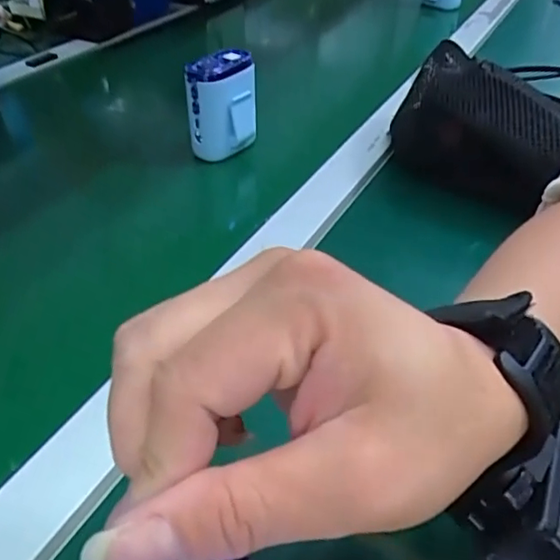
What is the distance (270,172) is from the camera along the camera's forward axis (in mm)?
1579

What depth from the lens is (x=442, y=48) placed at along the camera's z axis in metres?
0.51

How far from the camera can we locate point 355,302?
0.14 metres

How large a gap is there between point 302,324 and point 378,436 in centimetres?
3.1

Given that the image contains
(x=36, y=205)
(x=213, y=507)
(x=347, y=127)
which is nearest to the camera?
(x=213, y=507)

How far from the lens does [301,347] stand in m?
0.14

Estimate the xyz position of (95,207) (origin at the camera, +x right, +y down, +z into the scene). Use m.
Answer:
(-0.193, -0.075, 0.594)

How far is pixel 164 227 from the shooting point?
602 millimetres

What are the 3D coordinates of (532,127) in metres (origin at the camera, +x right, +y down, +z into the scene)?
(0.183, -0.111, 0.411)

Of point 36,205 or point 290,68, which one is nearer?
point 36,205

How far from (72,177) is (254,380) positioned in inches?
20.05

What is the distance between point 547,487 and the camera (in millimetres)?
185

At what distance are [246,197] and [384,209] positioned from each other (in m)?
0.15

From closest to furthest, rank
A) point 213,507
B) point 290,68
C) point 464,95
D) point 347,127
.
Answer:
point 213,507 → point 464,95 → point 290,68 → point 347,127

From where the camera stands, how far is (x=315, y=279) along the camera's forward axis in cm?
13.9

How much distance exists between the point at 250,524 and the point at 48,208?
0.54 meters

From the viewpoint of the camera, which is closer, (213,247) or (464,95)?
(464,95)

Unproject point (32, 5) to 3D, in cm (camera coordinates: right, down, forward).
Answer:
(-33.7, -37.5, 77.6)

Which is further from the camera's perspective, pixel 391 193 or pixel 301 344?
pixel 391 193

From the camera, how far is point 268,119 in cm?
138.5

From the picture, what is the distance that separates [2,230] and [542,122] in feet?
1.70

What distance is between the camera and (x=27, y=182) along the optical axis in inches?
22.84

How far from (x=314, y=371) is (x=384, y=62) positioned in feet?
3.60
